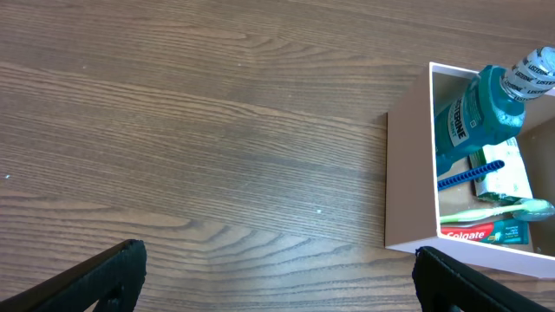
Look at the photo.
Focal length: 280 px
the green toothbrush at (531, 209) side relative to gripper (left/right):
right
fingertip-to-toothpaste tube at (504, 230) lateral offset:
26.5 centimetres to the right
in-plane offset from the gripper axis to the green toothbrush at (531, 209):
29.0 centimetres to the right and 12.2 centimetres down
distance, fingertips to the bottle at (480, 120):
25.8 centimetres
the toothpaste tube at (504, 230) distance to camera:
32.7 centimetres
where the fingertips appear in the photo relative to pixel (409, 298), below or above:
above
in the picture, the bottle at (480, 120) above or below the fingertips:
above
